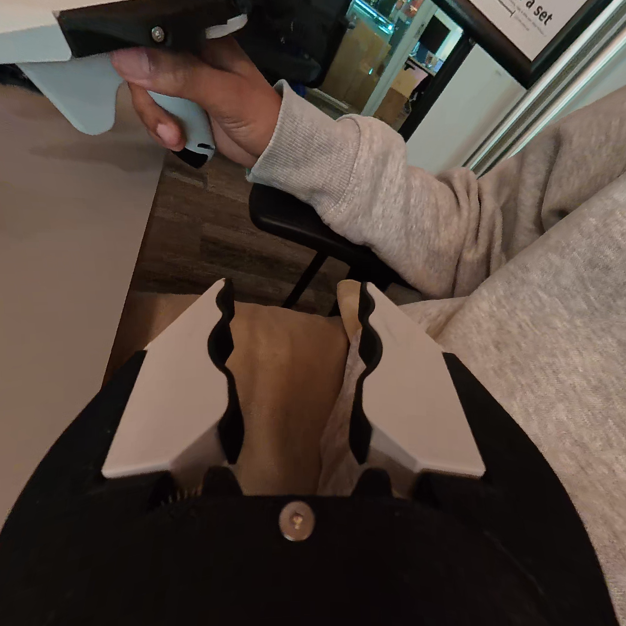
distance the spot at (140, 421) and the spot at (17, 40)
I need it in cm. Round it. roughly 16 centimetres
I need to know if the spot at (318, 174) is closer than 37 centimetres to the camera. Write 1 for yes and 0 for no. 1
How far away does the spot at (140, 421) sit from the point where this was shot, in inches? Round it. roughly 3 inches
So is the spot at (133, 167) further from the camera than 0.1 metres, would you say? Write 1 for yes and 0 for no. 1
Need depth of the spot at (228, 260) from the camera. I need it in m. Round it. roughly 1.23 metres
